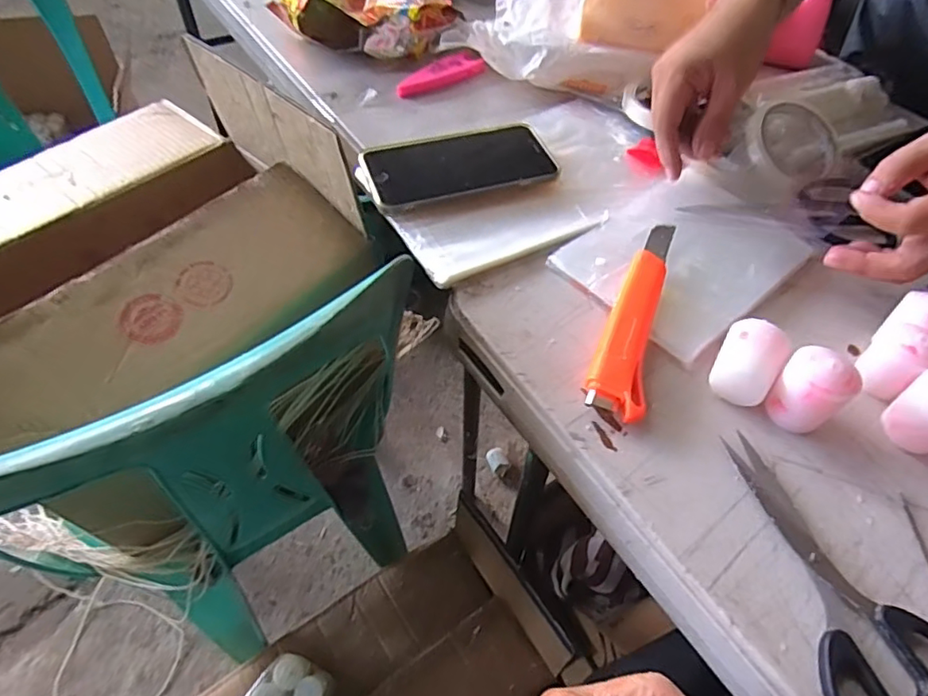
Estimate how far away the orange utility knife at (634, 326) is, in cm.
39.1
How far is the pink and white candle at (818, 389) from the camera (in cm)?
34.5
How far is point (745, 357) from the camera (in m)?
0.343
